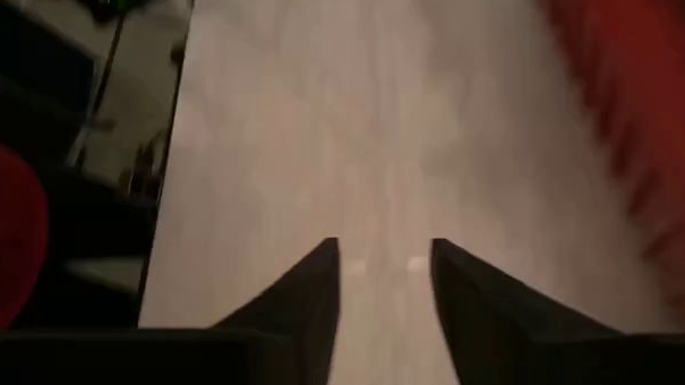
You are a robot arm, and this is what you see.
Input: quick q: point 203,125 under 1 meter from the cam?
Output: yep
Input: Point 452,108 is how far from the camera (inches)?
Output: I'd estimate 15.4 inches.
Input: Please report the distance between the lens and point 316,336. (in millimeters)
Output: It's 74 millimeters away.
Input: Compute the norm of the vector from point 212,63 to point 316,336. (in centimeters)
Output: It comes to 61.2 centimeters.
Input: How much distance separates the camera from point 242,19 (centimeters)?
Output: About 60.7 centimeters from the camera.
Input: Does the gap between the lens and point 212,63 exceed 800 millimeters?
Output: nope
